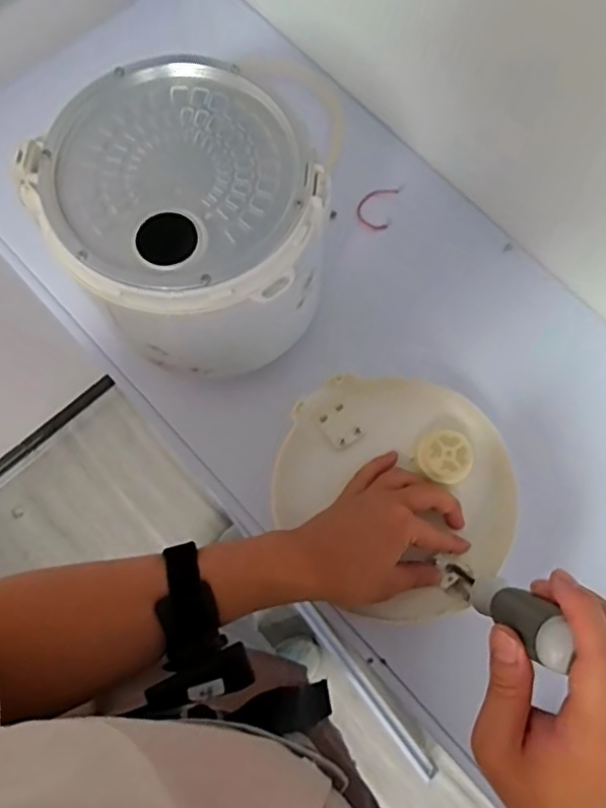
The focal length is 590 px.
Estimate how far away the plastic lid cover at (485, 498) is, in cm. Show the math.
Opposite edges: (270, 498), (517, 498)
True size ≈ 21.0 cm
Size in the image = 517 − 270 = 247 px
Distance from the camera = focal length × true size / size in the image = 590 × 21.0 / 247 = 50.2 cm
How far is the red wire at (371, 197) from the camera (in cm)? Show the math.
Opposite edges: (360, 223), (401, 187)
True size ≈ 5.7 cm
Size in the image = √((401 − 360)² + (223 − 187)²) = 55 px
Distance from the camera = focal length × true size / size in the image = 590 × 5.7 / 55 = 61.1 cm
